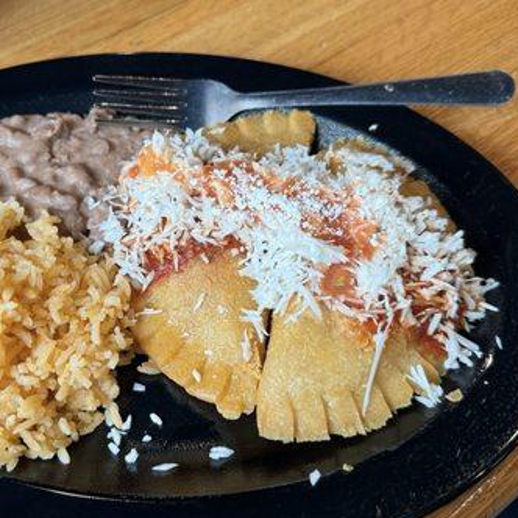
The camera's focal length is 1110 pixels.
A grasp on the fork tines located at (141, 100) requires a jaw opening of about 22mm.
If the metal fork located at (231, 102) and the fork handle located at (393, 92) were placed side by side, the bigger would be the metal fork.
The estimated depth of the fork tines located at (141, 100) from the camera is 507mm.
